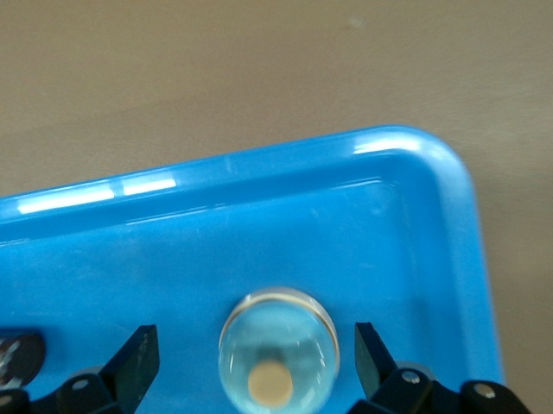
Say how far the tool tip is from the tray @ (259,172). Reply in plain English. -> Right now, the tray @ (259,172) is 77 mm from the gripper tips.
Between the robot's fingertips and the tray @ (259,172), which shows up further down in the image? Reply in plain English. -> The robot's fingertips are further down in the image.
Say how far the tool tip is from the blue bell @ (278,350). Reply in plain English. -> Right now, the blue bell @ (278,350) is 17 mm from the gripper tips.
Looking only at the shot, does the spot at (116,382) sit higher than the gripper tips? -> No.
